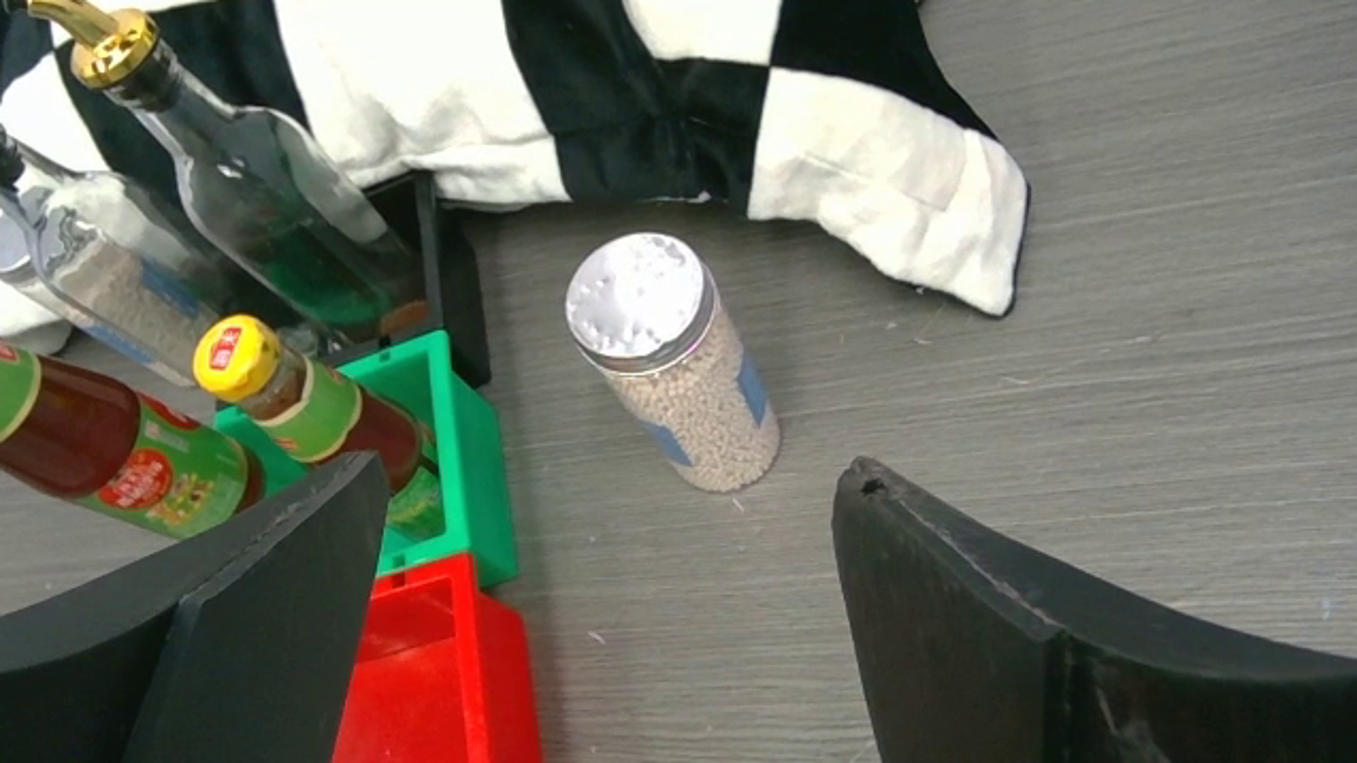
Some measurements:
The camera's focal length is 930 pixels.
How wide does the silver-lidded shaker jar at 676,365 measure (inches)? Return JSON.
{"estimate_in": 2.2}

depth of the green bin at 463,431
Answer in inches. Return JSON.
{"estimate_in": 17.8}

